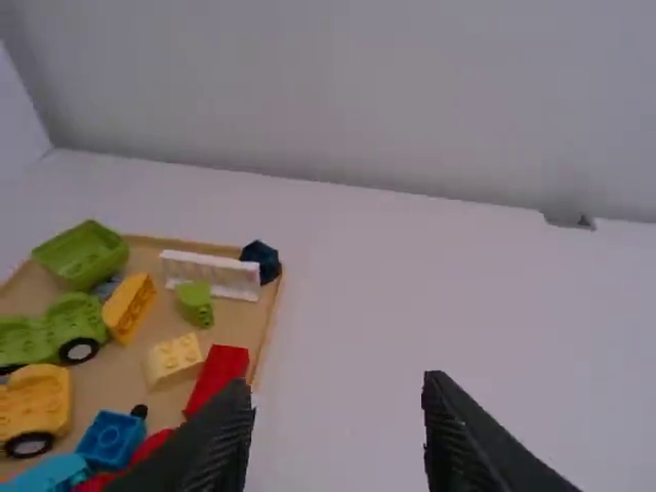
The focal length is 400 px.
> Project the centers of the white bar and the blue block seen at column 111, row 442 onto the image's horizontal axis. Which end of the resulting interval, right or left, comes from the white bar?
Right.
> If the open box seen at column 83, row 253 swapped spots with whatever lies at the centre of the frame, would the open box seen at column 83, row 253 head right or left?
Right.
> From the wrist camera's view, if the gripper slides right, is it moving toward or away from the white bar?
Away from.
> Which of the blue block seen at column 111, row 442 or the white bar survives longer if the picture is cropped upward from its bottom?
The white bar.
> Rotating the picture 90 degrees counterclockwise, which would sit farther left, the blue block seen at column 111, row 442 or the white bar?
The white bar.
